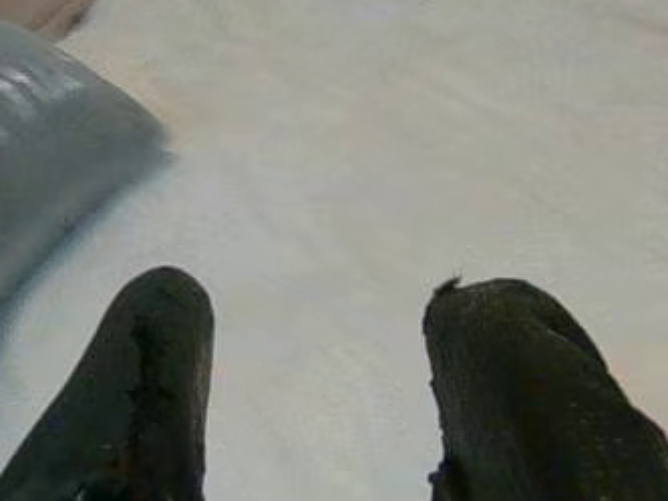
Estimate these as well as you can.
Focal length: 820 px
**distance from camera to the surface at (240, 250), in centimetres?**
41.7 centimetres.

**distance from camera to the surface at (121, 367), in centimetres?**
7.6 centimetres.

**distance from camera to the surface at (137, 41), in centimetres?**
61.2 centimetres.

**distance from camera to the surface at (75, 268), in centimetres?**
41.1 centimetres.

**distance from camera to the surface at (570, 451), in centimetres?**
6.7 centimetres.

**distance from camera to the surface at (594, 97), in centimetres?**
50.8 centimetres.

